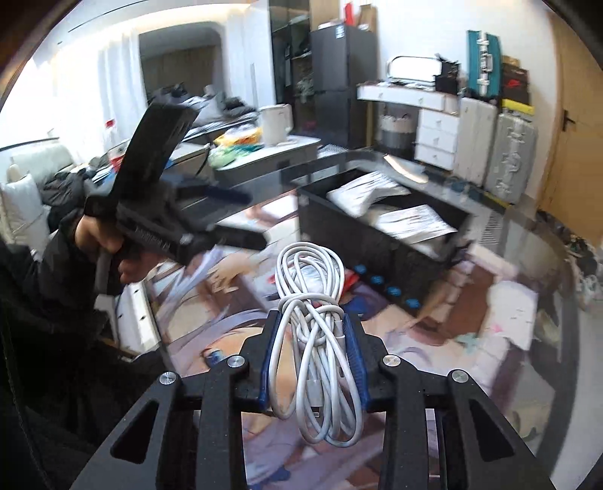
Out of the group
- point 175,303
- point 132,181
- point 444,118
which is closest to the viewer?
point 132,181

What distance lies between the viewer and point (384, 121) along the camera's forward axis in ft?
5.79

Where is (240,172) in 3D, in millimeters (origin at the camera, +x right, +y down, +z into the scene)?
(-306, -377, 901)

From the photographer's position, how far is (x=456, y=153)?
1.43 m

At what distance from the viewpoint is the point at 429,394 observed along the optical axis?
0.06 meters

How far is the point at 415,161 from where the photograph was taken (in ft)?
6.11

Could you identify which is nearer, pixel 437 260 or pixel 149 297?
pixel 437 260

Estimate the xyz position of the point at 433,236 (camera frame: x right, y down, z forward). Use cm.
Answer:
(11.4, -2.4, 19.7)

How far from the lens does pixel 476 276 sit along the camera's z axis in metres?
0.24

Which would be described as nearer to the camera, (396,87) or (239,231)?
(239,231)

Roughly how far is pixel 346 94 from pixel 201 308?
7.726ft

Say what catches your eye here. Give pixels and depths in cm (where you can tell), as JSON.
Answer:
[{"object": "kettle", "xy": [275, 124], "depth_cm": 104.4}, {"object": "coiled white cable", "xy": [311, 298]}]

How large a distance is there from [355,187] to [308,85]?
272.4cm

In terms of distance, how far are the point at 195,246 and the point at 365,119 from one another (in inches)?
97.98

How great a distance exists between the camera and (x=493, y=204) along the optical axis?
1.399ft

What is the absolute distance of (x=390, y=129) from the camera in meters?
1.75

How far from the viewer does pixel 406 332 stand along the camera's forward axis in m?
0.19

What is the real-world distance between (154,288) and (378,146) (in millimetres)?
2339
